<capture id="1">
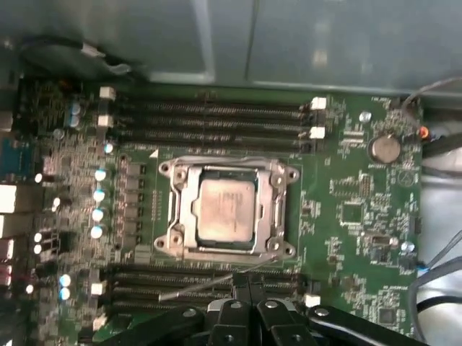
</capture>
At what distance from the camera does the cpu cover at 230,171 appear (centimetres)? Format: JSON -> {"result_cm": 20.9}
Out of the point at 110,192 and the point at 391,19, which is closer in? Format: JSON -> {"result": "point at 391,19"}
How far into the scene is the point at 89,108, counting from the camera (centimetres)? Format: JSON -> {"result_cm": 21.4}
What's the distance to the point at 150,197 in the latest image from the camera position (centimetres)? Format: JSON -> {"result_cm": 21.1}
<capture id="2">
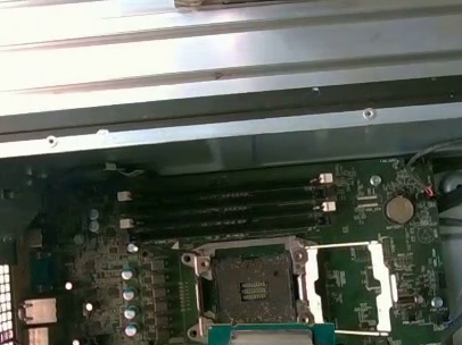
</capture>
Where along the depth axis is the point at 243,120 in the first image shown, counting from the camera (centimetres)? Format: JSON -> {"result_cm": 21.1}
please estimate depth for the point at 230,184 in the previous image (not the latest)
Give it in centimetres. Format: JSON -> {"result_cm": 20.3}
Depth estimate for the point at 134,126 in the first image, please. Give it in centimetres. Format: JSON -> {"result_cm": 21.1}
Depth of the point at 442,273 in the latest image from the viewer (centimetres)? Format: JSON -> {"result_cm": 32.5}
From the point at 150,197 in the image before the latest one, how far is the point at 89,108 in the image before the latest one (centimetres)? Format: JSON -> {"result_cm": 8.2}
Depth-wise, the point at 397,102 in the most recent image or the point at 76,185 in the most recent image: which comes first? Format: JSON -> {"result": "point at 397,102 in the most recent image"}
